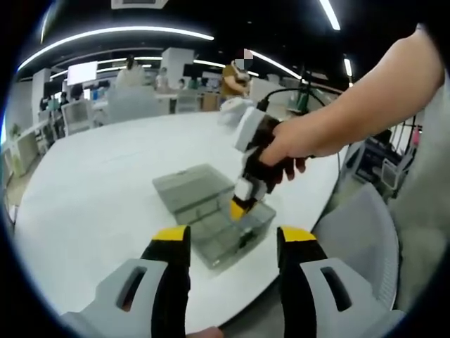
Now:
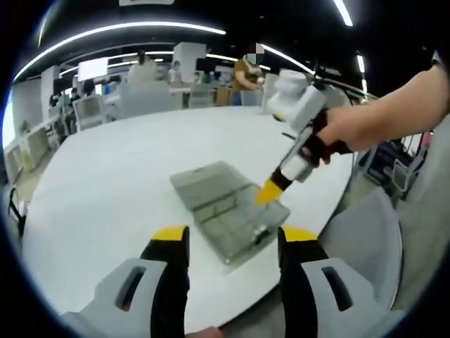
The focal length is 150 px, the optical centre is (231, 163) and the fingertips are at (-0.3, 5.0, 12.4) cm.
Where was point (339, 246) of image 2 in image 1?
[332, 245]
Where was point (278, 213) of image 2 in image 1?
[264, 214]
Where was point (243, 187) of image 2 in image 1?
[227, 190]
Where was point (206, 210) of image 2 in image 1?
[189, 213]
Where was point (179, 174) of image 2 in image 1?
[162, 178]
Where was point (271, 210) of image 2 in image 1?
[256, 212]
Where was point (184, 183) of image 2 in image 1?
[167, 186]
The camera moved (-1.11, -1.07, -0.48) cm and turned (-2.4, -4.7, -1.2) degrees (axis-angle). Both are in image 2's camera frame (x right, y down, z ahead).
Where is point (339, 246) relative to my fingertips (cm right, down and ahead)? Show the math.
Same point in image 1: (332, 245)
Lens distortion: too large to triangulate
Depth by eye: about 20.5 cm
Right of the camera: about 21.8 cm
Down from the camera: about 16.7 cm
From the fingertips = (right, down, depth) - fingertips = (21.8, 16.7, 20.5) - (-0.3, 5.0, 12.4) = (22.1, 11.7, 8.1) cm
Between the fingers? no
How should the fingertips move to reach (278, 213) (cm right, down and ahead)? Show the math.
Same point in image 1: (264, 214)
Lens distortion: small
Corrected for the turn = (264, 214) rotated by (2.4, 4.7, 1.2) degrees = (276, 209)
Parallax in y = 209 - 213 = -4 px, too small to triangulate
Depth by eye: about 29.5 cm
Right of the camera: about 10.1 cm
Down from the camera: about 10.5 cm
From the fingertips = (right, down, depth) - fingertips = (10.1, 10.5, 29.5) - (-0.3, 5.0, 12.4) = (10.4, 5.5, 17.1) cm
Between the fingers? no
